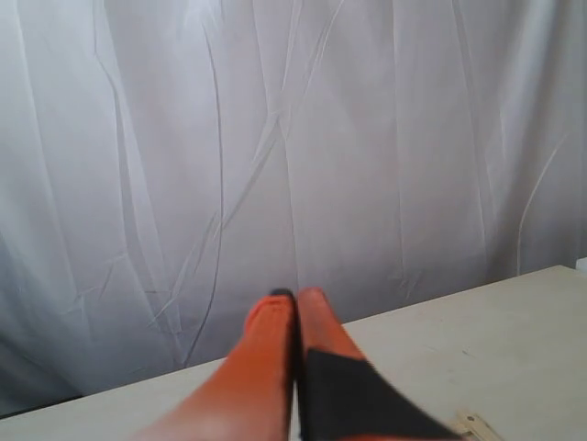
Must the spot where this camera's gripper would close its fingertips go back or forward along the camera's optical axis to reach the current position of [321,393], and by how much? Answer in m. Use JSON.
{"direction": "back", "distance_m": 0.049}

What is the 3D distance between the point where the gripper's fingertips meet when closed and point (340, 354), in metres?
0.04

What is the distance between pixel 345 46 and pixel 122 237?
547 mm

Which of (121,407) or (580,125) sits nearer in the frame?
(121,407)

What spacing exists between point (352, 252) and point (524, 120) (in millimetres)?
505

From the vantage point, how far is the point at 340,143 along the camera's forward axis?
0.92m

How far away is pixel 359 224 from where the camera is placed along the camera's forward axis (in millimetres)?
980

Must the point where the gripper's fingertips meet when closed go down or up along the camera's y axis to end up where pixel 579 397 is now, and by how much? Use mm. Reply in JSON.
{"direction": "down", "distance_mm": 239}

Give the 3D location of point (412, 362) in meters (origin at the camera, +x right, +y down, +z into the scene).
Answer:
(0.194, 0.261, 0.732)

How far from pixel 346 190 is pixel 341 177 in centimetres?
3.1

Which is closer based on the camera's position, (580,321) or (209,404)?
(209,404)

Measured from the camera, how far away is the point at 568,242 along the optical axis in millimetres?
1193

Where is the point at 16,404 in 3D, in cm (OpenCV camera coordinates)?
(-54.7, 40.6, 90.3)

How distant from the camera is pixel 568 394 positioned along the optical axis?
0.63m

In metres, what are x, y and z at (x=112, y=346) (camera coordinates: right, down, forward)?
(-0.337, 0.275, 0.856)

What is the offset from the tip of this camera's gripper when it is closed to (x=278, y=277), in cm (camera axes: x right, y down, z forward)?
(-3.0, 13.1, 82.3)

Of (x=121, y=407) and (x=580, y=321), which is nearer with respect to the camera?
(x=121, y=407)

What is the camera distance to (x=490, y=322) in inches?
33.19

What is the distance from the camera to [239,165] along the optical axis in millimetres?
854

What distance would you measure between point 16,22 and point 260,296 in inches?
24.93

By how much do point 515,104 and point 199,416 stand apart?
113.2 centimetres

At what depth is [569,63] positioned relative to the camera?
3.439 feet

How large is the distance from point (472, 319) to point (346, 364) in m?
0.87

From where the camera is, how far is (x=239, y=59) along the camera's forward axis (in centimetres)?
80.7

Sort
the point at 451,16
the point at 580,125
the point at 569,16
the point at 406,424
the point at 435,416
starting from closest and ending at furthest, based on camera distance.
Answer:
1. the point at 406,424
2. the point at 435,416
3. the point at 451,16
4. the point at 569,16
5. the point at 580,125

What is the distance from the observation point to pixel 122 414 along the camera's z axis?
0.65 meters

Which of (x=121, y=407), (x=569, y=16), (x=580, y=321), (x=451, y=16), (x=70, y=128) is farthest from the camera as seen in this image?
(x=569, y=16)
